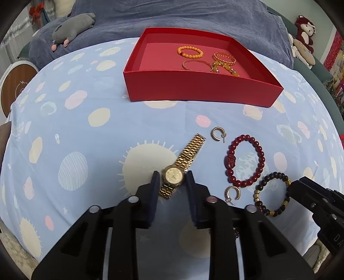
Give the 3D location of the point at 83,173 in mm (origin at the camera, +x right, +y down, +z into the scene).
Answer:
(-99, 38, 120)

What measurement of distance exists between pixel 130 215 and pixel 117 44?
428 millimetres

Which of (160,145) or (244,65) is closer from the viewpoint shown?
(160,145)

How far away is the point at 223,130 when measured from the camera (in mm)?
154

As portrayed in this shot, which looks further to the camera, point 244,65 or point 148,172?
point 244,65

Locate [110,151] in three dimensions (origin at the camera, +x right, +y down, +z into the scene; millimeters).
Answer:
(-69, 12, 136)

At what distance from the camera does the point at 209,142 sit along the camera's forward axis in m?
0.148

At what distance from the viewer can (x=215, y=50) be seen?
0.286 metres

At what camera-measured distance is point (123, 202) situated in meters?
0.074

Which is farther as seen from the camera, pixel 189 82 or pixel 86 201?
pixel 189 82

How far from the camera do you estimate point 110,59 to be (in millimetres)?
243

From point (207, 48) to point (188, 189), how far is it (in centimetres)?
35.7

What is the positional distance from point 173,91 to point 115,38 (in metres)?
0.778

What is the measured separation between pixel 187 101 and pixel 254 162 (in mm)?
119

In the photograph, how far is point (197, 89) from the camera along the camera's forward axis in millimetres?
161

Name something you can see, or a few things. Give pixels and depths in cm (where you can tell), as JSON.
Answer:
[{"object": "gold watch", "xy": [182, 166], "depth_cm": 13.0}, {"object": "red tray", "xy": [200, 85], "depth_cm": 15.4}, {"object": "grey plush toy", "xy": [71, 28]}, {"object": "dark red bead bracelet", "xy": [244, 160]}]

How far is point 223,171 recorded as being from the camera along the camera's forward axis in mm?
132

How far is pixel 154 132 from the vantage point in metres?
0.151
